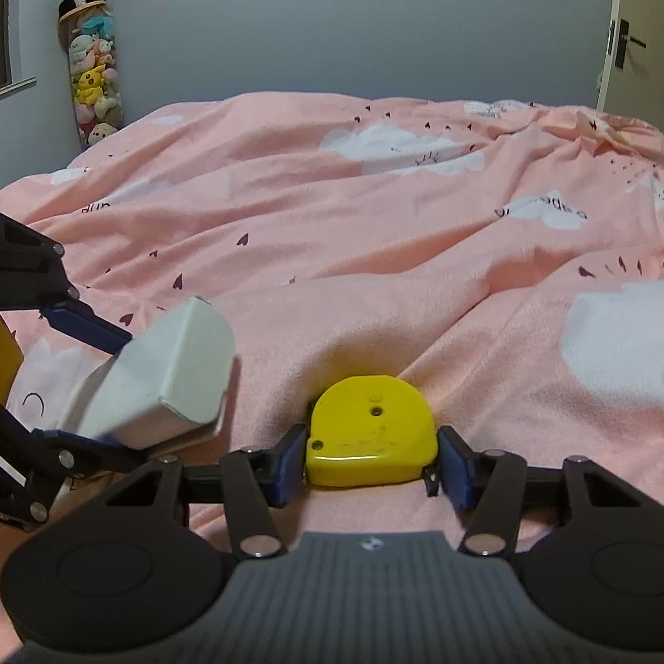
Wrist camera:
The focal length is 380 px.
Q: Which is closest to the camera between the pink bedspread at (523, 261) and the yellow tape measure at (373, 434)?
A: The yellow tape measure.
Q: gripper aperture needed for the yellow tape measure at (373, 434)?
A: 4.1 centimeters.
